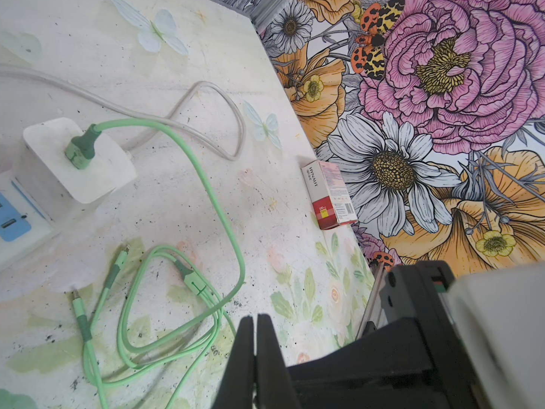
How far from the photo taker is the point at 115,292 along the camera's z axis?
0.728 ft

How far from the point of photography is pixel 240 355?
76 millimetres

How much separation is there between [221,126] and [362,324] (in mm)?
457

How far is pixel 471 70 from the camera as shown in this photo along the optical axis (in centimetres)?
52.2

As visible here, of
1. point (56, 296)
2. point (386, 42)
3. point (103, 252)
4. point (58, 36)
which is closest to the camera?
point (56, 296)

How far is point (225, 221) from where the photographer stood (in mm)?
327

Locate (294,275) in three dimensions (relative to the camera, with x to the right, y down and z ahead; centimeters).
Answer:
(3.4, 10.7, 42.5)

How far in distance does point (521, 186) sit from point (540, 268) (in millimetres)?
622

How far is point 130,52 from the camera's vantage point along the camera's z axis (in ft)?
1.031

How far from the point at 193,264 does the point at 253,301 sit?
0.098 metres

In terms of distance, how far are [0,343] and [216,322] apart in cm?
17.6

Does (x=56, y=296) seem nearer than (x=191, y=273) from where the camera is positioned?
Yes

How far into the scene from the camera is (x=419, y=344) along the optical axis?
12.4cm

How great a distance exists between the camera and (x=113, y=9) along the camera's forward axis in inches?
12.44

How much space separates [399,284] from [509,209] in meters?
0.572

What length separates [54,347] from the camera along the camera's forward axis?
182mm

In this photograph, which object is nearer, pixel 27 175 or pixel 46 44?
pixel 27 175

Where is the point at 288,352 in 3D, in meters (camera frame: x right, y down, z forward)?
(0.021, 0.188, 0.359)

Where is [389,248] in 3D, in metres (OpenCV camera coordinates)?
(0.308, 0.107, 0.701)

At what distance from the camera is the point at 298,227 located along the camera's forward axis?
478 millimetres

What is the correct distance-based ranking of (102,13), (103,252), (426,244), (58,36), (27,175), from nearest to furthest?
(27,175), (103,252), (58,36), (102,13), (426,244)

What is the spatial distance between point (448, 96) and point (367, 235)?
1.184ft

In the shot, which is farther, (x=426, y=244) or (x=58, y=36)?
(x=426, y=244)
